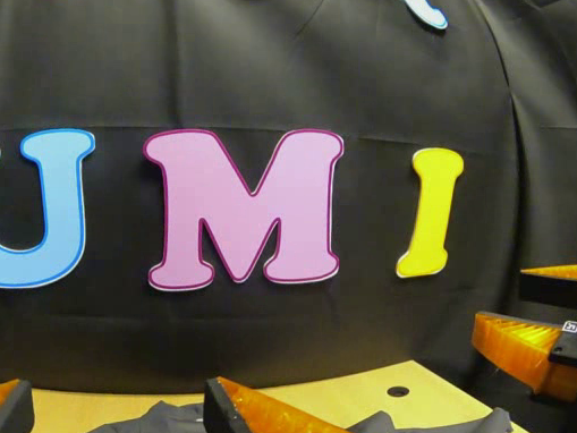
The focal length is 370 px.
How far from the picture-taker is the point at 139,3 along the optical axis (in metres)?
0.510

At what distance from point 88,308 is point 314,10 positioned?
76.1cm

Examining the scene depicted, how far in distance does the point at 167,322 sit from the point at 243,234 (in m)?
0.225

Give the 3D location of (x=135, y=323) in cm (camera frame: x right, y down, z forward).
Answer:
(-25.9, 22.0, 57.7)

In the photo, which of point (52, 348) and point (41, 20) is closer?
point (41, 20)

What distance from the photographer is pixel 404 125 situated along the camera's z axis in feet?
2.228

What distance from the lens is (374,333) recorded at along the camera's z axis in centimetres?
76.2

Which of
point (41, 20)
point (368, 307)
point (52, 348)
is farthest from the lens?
point (368, 307)

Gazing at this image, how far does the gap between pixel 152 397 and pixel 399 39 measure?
0.999 m

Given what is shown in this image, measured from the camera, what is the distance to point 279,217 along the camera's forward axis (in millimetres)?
616

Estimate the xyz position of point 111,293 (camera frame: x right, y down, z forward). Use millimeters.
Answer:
(-293, 152, 550)

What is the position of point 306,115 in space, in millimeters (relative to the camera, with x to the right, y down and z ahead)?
(42, -194, 615)

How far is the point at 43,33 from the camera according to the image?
0.453 metres

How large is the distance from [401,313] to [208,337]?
1.419 ft

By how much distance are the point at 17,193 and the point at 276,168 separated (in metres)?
0.435

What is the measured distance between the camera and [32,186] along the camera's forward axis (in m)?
0.471

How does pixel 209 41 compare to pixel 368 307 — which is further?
pixel 368 307

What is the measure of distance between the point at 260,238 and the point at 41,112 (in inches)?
17.34

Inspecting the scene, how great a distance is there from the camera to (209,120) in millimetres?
564

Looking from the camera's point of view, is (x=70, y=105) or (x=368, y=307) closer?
(x=70, y=105)

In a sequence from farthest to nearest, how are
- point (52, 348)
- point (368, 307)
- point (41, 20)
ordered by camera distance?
point (368, 307) > point (52, 348) > point (41, 20)

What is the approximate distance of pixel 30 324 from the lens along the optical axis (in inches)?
20.16

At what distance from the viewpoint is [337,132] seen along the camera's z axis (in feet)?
2.083
